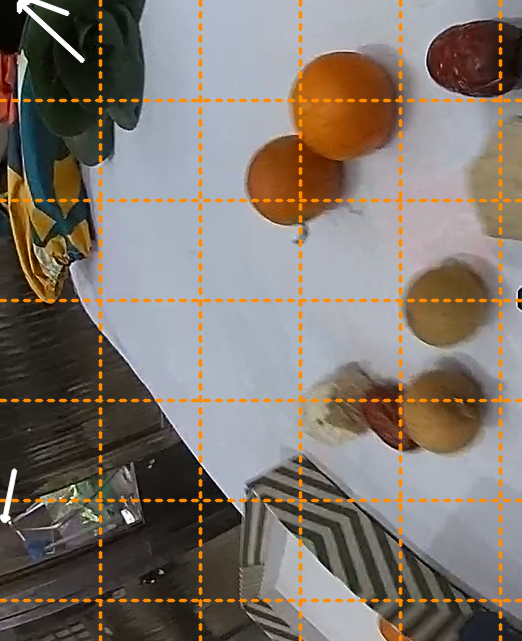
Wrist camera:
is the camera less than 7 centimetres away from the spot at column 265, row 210 no
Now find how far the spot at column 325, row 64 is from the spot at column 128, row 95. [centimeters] I get 20.9 centimetres.
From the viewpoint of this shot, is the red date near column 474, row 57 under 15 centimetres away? yes
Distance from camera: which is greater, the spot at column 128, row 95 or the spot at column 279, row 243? The farther one is the spot at column 128, row 95.
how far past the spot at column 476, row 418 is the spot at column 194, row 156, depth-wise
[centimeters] The spot at column 194, row 156 is farther by 10.9 centimetres.
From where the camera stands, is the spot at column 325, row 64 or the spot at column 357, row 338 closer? The spot at column 325, row 64, by the look of it.
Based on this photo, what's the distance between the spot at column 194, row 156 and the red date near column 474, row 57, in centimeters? I'd say 17.8 centimetres.
